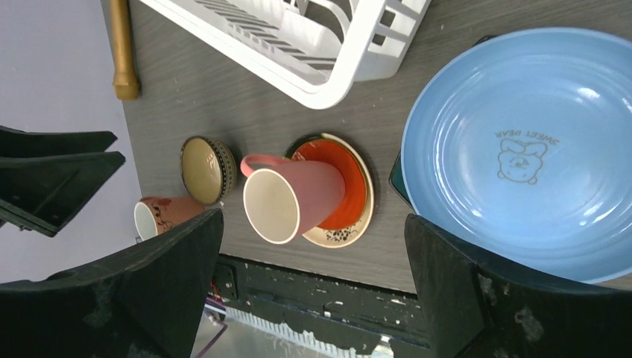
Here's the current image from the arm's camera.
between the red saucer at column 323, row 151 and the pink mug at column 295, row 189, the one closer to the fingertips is the pink mug.
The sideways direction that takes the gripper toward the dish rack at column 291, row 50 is left.
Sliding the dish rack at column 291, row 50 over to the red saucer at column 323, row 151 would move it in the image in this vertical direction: down.
